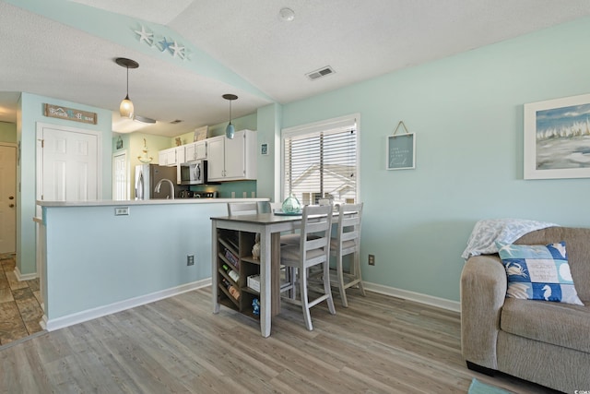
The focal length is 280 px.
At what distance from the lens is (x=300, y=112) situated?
3.94 meters

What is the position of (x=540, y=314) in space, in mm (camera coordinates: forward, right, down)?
(1535, 1338, 638)

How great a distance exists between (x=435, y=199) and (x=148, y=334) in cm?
282

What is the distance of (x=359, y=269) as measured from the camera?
10.2ft

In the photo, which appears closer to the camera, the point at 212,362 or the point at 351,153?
the point at 212,362

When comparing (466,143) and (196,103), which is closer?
(466,143)

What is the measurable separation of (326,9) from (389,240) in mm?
2311

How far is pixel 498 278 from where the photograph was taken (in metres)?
1.67

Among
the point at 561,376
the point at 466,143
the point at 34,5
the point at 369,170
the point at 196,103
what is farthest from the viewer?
the point at 196,103

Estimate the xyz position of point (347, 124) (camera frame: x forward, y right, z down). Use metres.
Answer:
(3.44, 0.64, -0.89)

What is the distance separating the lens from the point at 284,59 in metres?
3.08

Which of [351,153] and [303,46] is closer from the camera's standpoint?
[303,46]

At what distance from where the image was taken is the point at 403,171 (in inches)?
119

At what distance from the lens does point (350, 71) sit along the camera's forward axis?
10.3ft

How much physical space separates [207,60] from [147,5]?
2.64ft

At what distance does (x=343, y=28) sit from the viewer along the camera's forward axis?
2543mm

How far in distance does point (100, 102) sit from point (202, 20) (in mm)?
2360

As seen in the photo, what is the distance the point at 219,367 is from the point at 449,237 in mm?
2285

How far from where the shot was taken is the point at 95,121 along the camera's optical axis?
4242 mm

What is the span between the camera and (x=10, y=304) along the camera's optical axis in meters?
2.84

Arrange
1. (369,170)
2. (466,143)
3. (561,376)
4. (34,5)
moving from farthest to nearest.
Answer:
(369,170), (466,143), (34,5), (561,376)

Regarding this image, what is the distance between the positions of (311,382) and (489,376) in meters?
1.08

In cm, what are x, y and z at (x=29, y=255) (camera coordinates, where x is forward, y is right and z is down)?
(374, -353, 77)
